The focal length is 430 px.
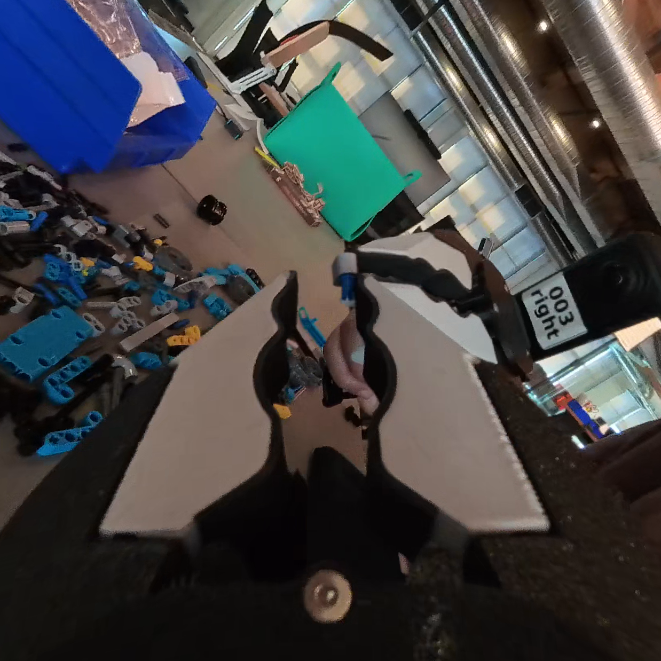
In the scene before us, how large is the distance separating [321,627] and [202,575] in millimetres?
18

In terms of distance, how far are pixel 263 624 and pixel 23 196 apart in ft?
1.06

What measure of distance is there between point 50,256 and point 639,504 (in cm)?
43.6

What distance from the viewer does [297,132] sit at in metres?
1.23

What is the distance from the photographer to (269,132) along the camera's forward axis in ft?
4.11

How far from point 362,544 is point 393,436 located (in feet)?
0.94

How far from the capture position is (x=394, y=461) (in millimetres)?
74

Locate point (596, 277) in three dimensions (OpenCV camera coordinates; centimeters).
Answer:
(14.6, -2.9, 23.4)

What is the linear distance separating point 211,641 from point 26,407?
0.19 metres

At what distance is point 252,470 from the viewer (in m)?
0.07

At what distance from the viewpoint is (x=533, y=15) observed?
13.775 feet

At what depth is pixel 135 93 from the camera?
0.989 feet

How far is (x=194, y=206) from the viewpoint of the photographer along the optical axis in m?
0.52

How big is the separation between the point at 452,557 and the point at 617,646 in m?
0.02

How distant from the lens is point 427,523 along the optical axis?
2.69 inches

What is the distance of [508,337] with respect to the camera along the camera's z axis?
9.40 inches

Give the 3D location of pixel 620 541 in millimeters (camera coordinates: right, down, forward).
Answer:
(41, 30, 62)

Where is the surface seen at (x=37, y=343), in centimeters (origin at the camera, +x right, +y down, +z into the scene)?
(-14.9, 0.6, 22.0)
